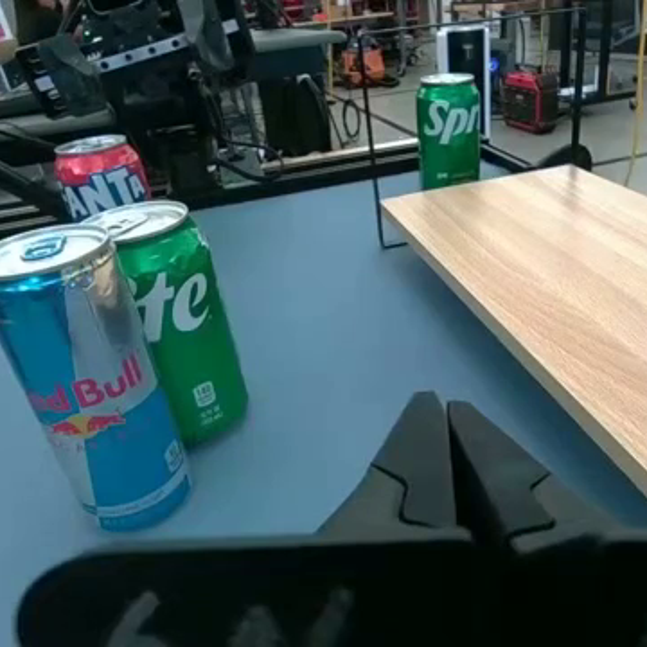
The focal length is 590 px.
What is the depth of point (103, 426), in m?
0.249
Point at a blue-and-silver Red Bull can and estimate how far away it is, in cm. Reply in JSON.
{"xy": [51, 286], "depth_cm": 22.0}
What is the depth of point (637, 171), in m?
2.704
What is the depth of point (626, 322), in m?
0.284
